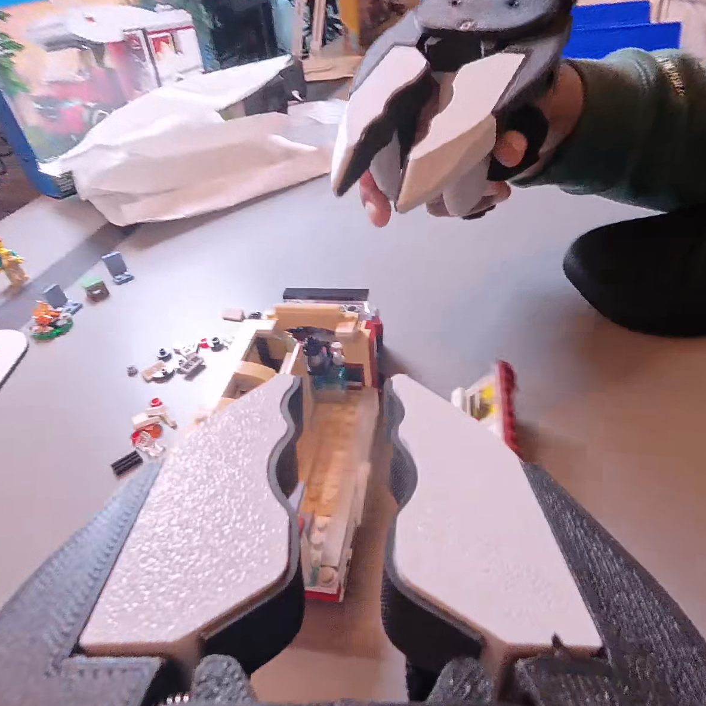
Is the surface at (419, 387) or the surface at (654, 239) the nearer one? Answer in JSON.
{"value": "surface at (419, 387)"}
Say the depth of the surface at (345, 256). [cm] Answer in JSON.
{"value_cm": 43.0}
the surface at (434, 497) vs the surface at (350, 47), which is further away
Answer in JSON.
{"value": "surface at (350, 47)"}
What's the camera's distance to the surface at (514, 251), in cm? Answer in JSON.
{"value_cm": 40.8}
